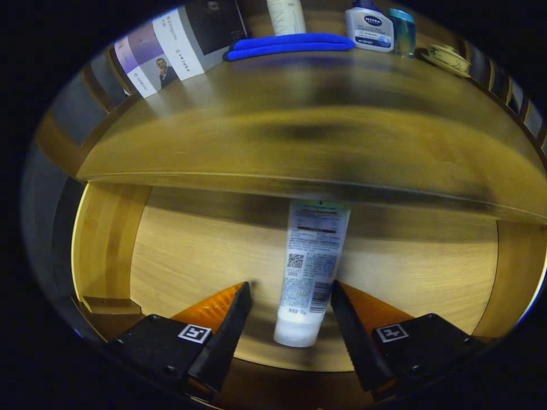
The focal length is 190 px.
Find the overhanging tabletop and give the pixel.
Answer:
[318, 136]

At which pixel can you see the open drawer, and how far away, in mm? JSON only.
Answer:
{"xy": [164, 257], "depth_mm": 187}

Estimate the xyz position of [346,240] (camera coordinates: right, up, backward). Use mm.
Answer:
(66, -37, -158)

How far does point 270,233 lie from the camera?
17.6 cm

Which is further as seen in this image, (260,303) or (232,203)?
(232,203)

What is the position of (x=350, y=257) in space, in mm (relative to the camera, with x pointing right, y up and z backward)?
(68, -54, -151)

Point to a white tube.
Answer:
(308, 268)

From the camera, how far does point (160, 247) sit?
19.3cm

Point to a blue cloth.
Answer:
(290, 44)

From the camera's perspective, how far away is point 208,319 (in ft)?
0.275

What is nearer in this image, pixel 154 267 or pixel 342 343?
pixel 342 343

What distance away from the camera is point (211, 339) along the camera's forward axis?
0.205 feet

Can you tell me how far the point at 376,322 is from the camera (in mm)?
66

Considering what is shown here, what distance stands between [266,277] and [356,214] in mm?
109

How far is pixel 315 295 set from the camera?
4.40 inches

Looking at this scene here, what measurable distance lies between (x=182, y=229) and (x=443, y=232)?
0.292m

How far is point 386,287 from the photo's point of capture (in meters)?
0.131

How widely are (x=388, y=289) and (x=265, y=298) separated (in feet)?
0.377

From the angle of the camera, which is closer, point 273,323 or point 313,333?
point 313,333

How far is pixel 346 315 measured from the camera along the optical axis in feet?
0.283

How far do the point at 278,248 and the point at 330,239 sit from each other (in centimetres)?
7.0
